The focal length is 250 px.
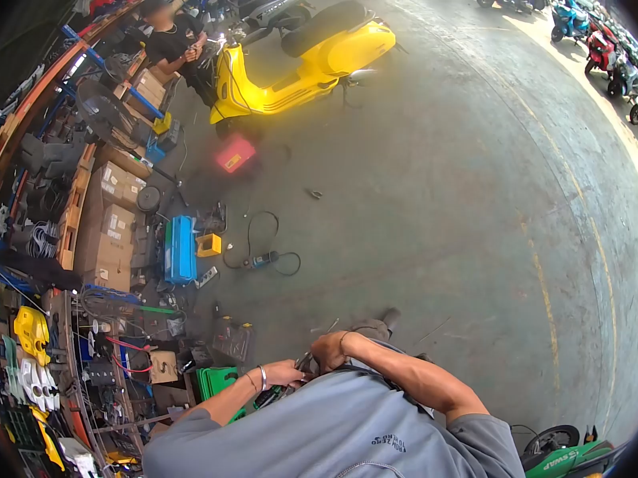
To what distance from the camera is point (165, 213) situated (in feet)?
7.105

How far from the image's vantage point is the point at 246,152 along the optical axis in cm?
190.5

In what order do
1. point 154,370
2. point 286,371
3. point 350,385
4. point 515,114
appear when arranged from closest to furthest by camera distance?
point 350,385, point 286,371, point 154,370, point 515,114

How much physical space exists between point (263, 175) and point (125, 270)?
179.2cm

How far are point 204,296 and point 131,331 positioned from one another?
79.8 cm

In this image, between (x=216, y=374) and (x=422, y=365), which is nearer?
(x=422, y=365)

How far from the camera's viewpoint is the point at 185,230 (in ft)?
6.357

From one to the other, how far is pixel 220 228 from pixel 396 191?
4.485 feet

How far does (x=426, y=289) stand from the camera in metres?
1.392

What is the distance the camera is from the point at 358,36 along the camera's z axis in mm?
1199

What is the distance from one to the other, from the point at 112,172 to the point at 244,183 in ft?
5.421

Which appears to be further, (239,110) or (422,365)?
(239,110)

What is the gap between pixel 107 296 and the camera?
3.573 feet

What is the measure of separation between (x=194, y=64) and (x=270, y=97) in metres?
0.664

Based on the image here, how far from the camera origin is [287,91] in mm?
1633

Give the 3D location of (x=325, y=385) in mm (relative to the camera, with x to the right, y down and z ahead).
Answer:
(11, 220, 322)

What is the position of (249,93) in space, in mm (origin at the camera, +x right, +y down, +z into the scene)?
(-482, -1014, 1442)

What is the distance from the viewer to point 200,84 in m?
1.327

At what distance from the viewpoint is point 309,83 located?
1569 mm

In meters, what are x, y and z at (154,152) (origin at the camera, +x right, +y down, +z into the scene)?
(-2.062, -1.085, 2.451)

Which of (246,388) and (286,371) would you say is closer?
(246,388)

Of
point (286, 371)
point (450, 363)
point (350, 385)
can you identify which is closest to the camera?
point (350, 385)

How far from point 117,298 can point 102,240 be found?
1.034 meters
